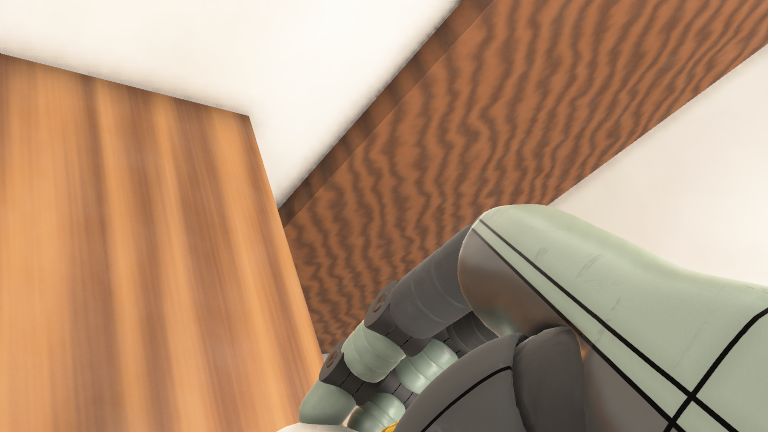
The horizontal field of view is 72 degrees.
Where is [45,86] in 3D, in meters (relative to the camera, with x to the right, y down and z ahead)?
(-0.333, -0.127, 0.525)

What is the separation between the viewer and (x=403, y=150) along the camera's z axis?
32.14 inches

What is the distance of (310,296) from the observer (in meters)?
1.169

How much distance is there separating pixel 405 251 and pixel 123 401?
78.1cm

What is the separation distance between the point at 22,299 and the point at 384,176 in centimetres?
54.9

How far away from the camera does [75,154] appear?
50.2cm

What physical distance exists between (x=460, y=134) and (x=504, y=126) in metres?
0.080

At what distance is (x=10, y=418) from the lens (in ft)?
1.160

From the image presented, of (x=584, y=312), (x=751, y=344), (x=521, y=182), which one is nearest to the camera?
(x=751, y=344)

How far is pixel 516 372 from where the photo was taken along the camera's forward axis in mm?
91

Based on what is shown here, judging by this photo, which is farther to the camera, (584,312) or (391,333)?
(391,333)

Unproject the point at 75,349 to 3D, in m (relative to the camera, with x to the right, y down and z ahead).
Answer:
(-0.233, 0.101, 0.403)

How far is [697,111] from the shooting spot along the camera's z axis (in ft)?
3.445

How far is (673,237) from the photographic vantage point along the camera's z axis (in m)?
1.060

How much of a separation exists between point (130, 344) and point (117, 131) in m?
0.235

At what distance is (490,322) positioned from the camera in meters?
0.130

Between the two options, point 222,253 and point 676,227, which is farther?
point 676,227

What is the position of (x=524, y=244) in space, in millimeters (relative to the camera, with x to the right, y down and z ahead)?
(31, 6, 119)

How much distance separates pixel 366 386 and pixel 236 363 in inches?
12.61

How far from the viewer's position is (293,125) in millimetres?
750

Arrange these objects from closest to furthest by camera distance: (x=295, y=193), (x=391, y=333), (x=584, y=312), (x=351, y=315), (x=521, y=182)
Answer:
(x=584, y=312) → (x=391, y=333) → (x=295, y=193) → (x=521, y=182) → (x=351, y=315)

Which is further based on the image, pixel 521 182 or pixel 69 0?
pixel 521 182

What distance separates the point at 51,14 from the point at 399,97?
0.399m
